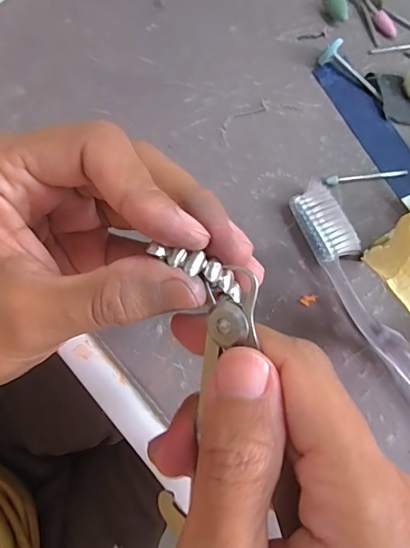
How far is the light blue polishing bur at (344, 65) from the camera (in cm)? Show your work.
Edges: (317, 59), (381, 97)
Actual span ≈ 4.0 cm
Span in pixels = √((381 - 317)² + (97 - 59)²) = 74 px
Focal length ≈ 440 px
Distance from the camera = focal length · actual span / span in pixels = 440 · 4.0 / 74 = 23.8 cm
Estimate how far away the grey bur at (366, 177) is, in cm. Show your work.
Edges: (322, 183), (408, 171)
Actual span ≈ 4.4 cm
Span in pixels = √((408 - 322)² + (183 - 171)²) = 87 px
Distance from the camera = focal length · actual span / span in pixels = 440 · 4.4 / 87 = 22.3 cm
